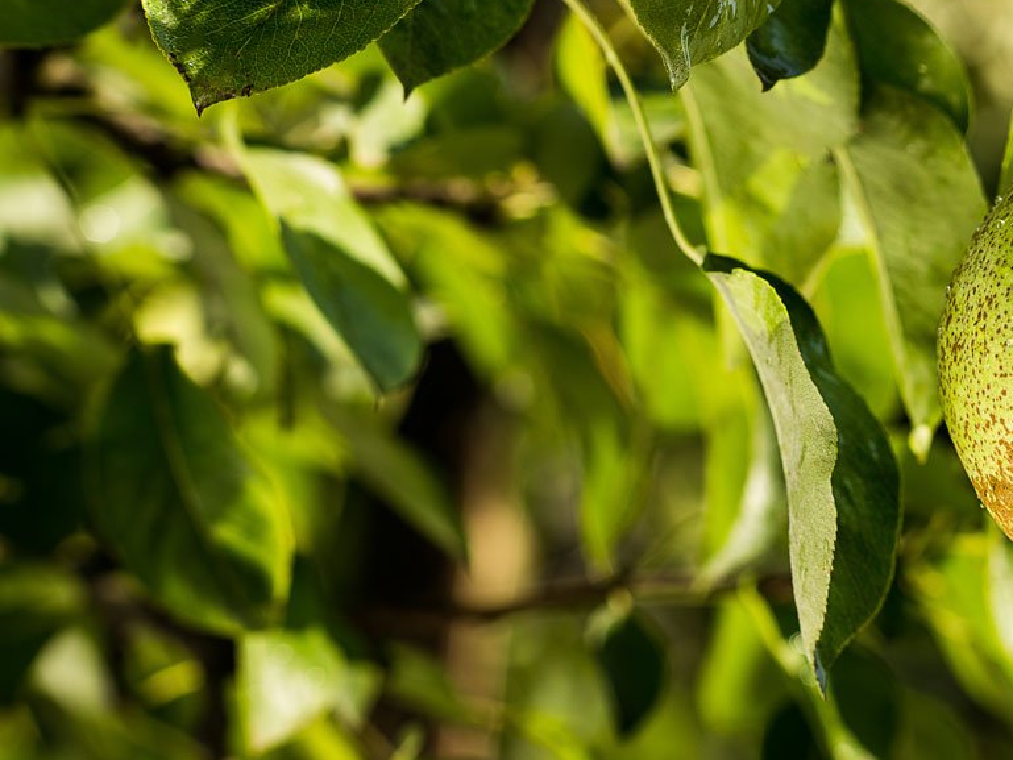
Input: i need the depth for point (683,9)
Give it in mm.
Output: roughly 334 mm
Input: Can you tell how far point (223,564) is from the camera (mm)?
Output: roughly 501 mm
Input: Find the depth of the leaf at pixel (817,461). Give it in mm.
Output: roughly 336 mm
